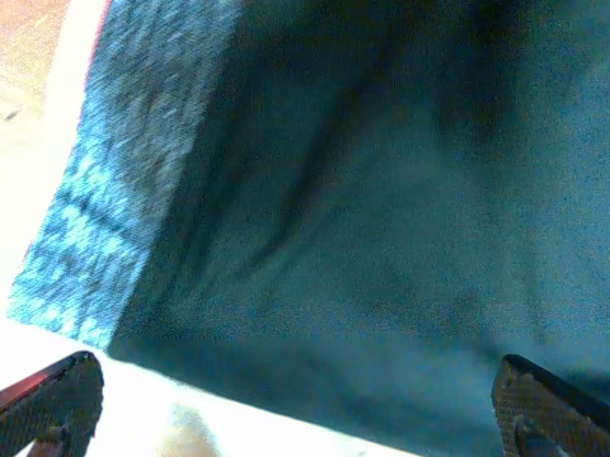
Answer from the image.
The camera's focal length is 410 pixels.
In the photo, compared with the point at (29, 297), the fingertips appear lower.
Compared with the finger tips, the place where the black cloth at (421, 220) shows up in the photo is higher.
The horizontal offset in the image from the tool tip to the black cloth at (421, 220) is 0.05 m to the right.
